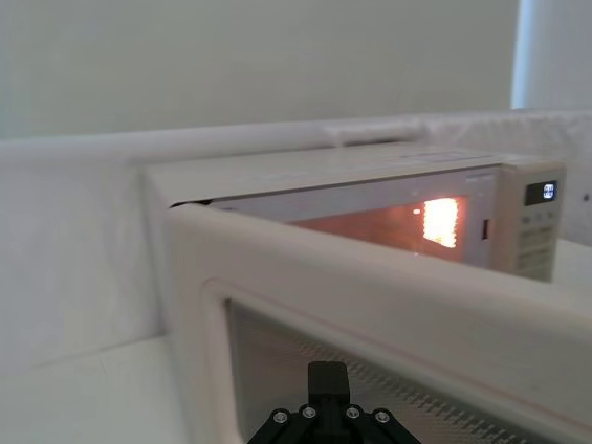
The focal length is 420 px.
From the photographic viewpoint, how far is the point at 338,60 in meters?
0.764

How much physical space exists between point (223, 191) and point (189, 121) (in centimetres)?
36.6

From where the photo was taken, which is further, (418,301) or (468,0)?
(468,0)

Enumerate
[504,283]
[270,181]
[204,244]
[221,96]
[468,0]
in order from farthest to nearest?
[468,0], [221,96], [270,181], [204,244], [504,283]

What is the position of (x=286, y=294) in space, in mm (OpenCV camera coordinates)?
(-5, 40, 230)

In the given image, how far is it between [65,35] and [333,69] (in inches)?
16.95

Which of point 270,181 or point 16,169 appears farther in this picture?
point 16,169

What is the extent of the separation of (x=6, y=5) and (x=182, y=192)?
40.9 cm

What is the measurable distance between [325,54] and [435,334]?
2.207 ft

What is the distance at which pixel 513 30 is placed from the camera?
3.177 feet

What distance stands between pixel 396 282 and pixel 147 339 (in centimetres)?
52.4

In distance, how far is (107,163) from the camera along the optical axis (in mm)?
527

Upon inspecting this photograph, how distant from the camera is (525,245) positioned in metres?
0.453

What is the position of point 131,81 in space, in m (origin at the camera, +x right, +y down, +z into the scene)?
(-0.241, -0.206, 0.610)

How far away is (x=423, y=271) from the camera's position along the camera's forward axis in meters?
0.177

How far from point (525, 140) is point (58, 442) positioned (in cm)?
92.0

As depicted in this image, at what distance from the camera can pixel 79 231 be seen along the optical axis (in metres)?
0.535

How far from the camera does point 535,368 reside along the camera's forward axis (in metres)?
0.148

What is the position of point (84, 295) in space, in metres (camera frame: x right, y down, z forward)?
(-0.285, 0.100, 0.559)

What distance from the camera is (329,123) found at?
66.6cm

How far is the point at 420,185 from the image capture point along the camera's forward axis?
40.1 centimetres

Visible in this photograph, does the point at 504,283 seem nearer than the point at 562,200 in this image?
Yes

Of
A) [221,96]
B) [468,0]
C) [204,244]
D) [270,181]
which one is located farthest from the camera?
[468,0]
